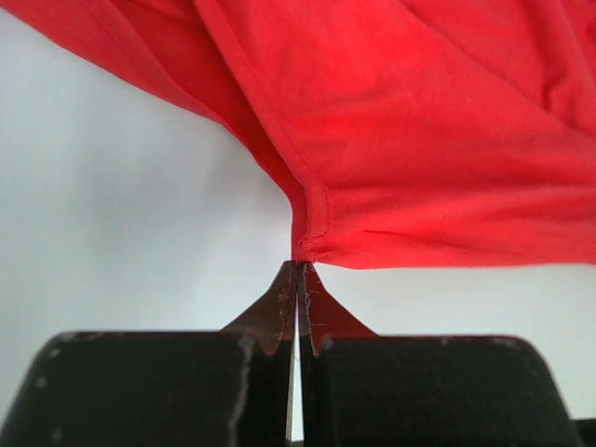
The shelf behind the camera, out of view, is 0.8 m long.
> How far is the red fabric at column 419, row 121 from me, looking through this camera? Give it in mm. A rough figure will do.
218
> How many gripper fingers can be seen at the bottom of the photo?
There are two gripper fingers.
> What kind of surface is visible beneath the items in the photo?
It is a plain, smooth white surface.
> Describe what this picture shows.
A dark two-fingered gripper has its tips together at the corner of a piece of red fabric with stitched edges, over a plain white surface.
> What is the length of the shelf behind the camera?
The shelf is 0.8 m long.
